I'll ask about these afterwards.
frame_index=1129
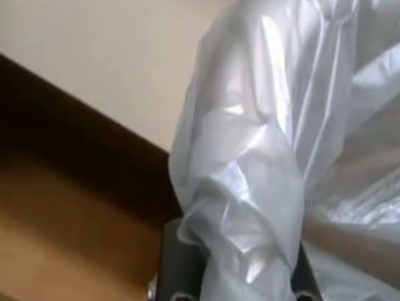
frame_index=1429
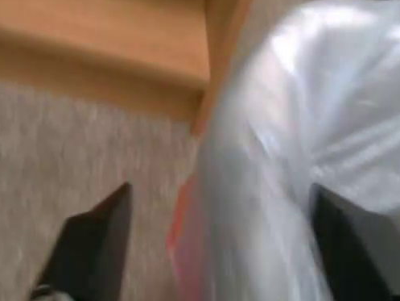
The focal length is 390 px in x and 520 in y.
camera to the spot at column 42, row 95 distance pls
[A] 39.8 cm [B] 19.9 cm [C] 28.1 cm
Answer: A
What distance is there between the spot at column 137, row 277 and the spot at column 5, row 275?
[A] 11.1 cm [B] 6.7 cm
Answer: A
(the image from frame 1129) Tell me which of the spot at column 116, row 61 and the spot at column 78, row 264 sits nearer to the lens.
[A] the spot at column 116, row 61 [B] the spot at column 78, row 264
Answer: A
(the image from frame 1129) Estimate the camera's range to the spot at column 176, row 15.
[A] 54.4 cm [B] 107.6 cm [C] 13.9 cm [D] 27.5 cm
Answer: D
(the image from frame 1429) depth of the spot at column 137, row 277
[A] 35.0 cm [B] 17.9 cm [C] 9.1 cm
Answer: A
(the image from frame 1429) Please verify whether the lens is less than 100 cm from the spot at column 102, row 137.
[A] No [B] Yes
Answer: B
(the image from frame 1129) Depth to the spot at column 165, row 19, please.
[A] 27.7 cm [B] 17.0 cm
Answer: A
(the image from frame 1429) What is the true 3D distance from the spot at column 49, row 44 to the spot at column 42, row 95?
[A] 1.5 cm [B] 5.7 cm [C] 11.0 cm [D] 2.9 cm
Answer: B
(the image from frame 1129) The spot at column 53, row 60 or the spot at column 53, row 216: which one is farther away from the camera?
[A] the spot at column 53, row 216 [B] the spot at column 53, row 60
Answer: A
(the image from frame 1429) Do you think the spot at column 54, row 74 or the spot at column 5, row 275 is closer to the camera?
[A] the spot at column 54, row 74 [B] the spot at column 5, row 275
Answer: B
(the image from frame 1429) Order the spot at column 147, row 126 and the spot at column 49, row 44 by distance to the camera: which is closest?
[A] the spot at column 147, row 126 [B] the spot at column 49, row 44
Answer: B
